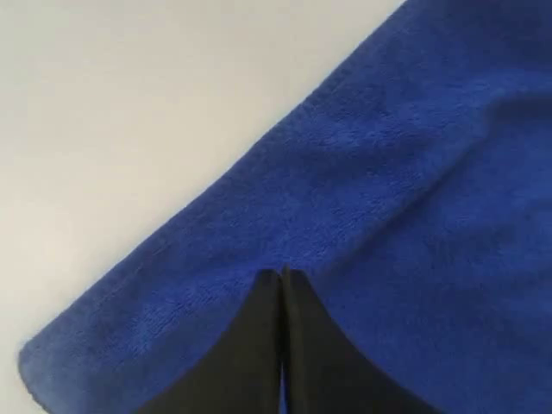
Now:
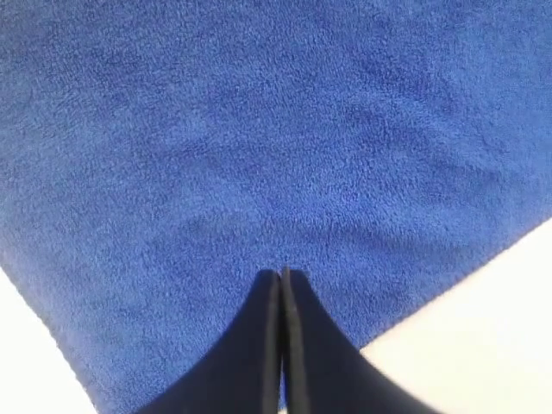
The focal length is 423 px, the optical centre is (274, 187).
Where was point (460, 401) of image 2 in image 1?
out of view
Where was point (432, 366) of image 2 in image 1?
out of view
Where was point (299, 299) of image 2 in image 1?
on the gripper
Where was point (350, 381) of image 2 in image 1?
on the gripper
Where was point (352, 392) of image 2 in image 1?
on the gripper
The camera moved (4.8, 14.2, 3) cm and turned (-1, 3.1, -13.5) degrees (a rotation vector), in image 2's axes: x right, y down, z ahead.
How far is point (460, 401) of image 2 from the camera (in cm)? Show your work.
Same point in image 1: out of view, so can't triangulate
Estimated depth: about 18.9 cm
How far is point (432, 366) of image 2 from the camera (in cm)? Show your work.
Same point in image 1: out of view, so can't triangulate
Estimated depth: about 18.5 cm
